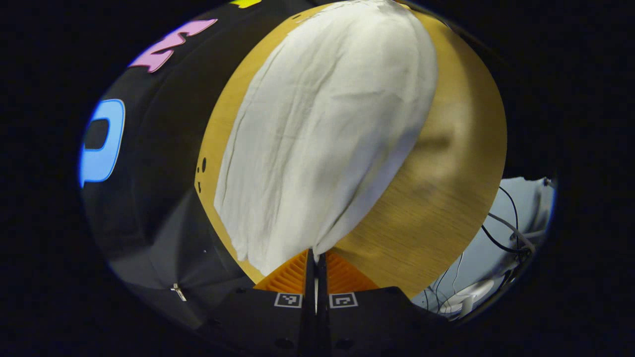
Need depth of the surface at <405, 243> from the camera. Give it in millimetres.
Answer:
Approx. 113 mm
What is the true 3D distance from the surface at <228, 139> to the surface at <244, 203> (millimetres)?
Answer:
Approx. 218 mm
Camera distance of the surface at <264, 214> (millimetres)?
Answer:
Approx. 205 mm
